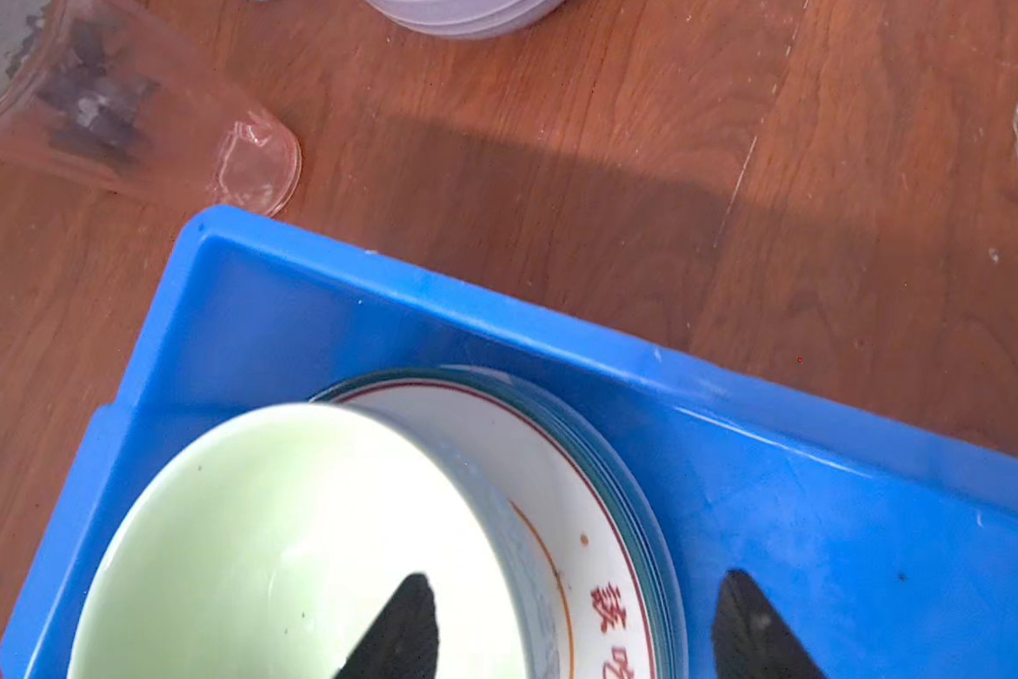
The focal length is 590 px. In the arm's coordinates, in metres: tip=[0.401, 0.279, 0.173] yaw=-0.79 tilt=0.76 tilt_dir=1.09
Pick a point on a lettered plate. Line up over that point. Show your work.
Lettered plate: pixel (613, 656)
Spot straight below the gripper: (672, 498)
Error right in the picture ≈ -0.018 m
Error up in the picture ≈ -0.045 m
Picture right, in the arm's axes = (cos(yaw), sin(yaw)) = (cos(-0.79), sin(-0.79)) = (0.704, -0.710)
Picture up, in the arm's axes = (-sin(yaw), cos(yaw)) = (0.710, 0.704)
Move = error right * picture right + error up * picture up = -0.018 * (0.704, -0.710) + (-0.045) * (0.710, 0.704) = (-0.045, -0.019) m
Target = tip + move = (0.401, 0.279) + (-0.045, -0.019) = (0.356, 0.260) m
Length of the move = sqrt((-0.045)^2 + (-0.019)^2) = 0.049 m
Lined up before the move (within 0.02 m)? 0.049 >= 0.02, so no
